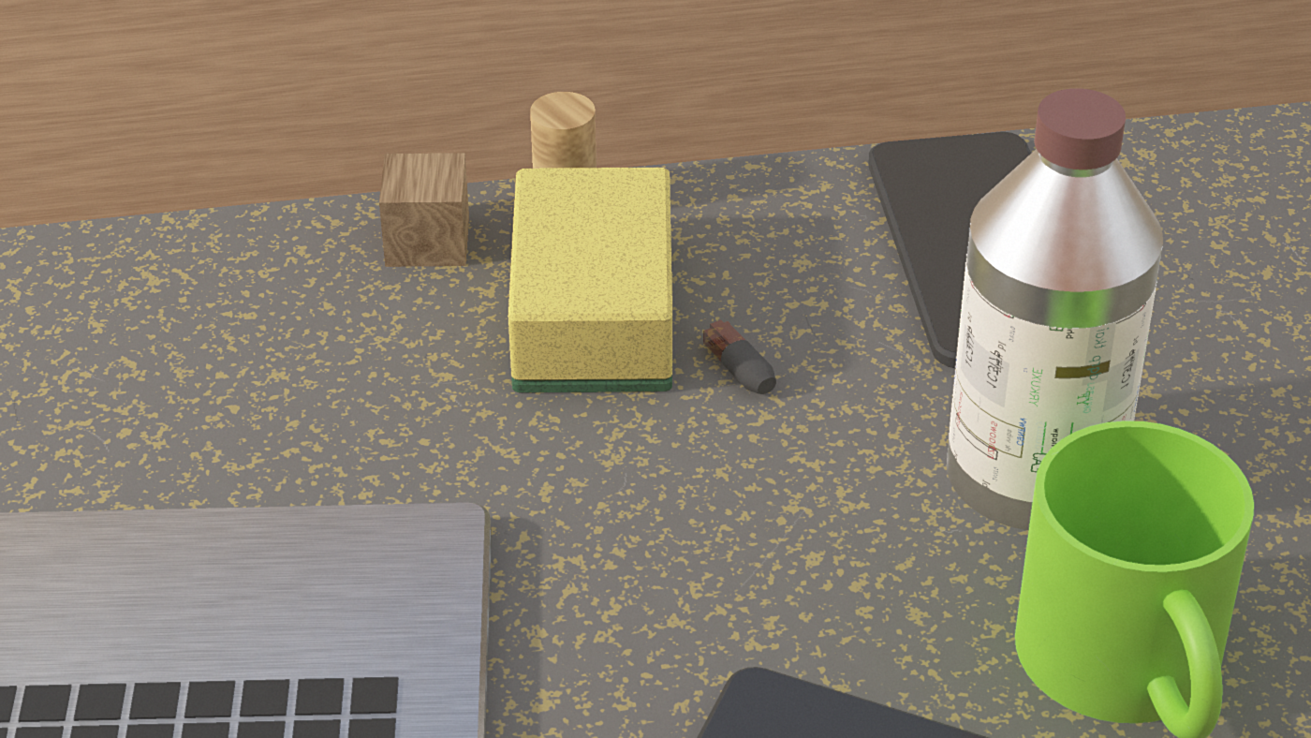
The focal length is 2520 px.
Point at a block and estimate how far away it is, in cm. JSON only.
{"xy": [424, 210], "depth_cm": 105.2}
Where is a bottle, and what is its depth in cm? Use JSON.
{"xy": [1051, 305], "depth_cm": 87.9}
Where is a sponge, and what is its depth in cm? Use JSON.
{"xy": [591, 281], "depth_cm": 100.0}
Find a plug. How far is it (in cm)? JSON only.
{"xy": [740, 358], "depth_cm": 100.9}
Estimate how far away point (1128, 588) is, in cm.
83.7
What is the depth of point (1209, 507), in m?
0.887
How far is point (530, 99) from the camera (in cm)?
151.0
